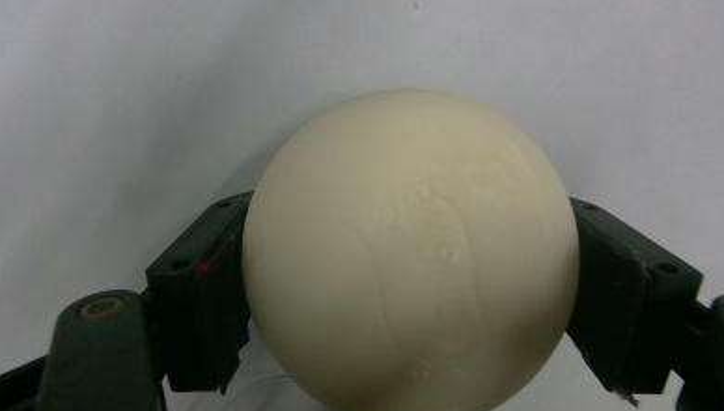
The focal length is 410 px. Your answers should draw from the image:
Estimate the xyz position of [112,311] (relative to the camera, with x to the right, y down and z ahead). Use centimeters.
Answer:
(-4.0, 1.7, 6.5)

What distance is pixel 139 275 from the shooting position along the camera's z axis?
0.111 metres

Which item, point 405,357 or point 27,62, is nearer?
point 405,357

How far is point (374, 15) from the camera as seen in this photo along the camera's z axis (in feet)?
0.354

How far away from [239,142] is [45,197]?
0.055 metres

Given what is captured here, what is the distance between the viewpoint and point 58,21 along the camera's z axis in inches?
4.22

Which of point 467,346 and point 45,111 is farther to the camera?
point 45,111

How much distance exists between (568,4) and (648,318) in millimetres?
84

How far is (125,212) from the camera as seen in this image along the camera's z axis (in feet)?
0.362

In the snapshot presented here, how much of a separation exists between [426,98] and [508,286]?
0.038 metres

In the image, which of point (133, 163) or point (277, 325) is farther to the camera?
point (133, 163)

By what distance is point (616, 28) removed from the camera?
109mm

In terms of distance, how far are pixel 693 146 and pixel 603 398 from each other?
0.075 meters

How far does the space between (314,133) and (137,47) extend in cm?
6.6

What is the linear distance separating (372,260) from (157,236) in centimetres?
7.1

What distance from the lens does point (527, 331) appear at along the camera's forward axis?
7.2 cm

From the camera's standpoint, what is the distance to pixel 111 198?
0.110m

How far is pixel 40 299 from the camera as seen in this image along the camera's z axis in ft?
0.365

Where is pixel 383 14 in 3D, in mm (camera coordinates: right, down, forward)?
(6, -51, 108)

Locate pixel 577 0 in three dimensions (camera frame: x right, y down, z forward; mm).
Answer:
(58, -55, 108)

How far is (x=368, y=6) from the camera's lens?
0.108 m
